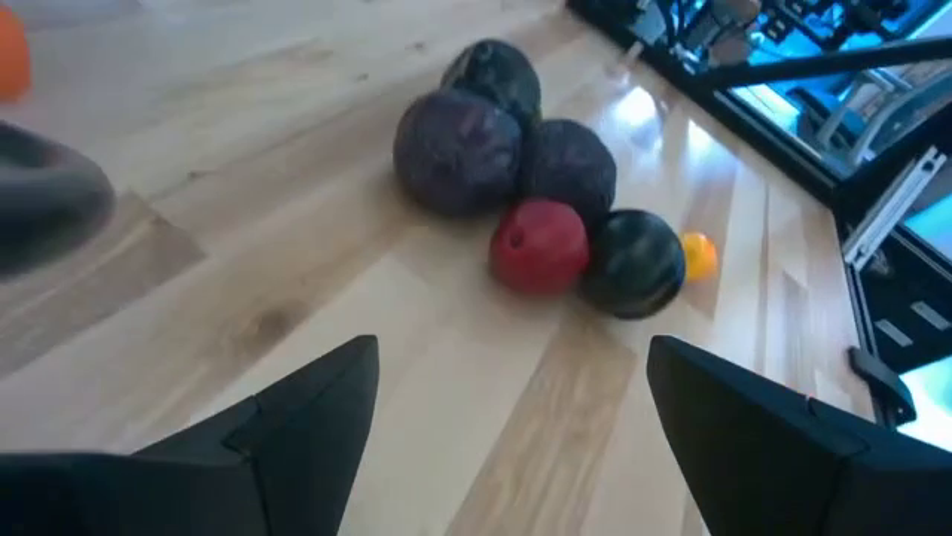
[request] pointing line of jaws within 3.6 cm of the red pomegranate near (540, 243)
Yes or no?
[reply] Yes
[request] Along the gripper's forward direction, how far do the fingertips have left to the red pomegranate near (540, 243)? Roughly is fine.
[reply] 4 in
